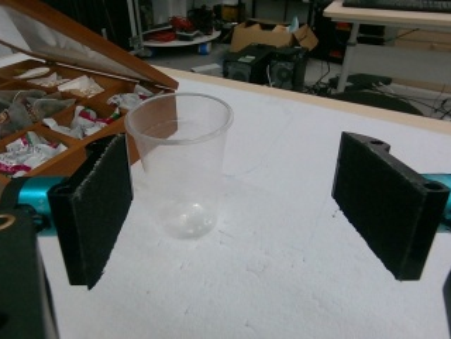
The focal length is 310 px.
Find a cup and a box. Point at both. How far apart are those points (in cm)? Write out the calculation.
Cup: pixel (178, 123), depth ≈ 23.4 cm
Box: pixel (257, 31), depth ≈ 246.7 cm
Difference in the image plane ≈ 115.0 cm
Depth difference = 246.7 - 23.4 = 223.3 cm
Distance = sqrt(difference in the image plane^2 + depth difference^2) = sqrt(115.0^2 + 223.3^2) = 251.2 cm
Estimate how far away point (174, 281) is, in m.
0.205
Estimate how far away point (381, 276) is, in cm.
20.6
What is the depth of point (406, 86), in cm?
220.3
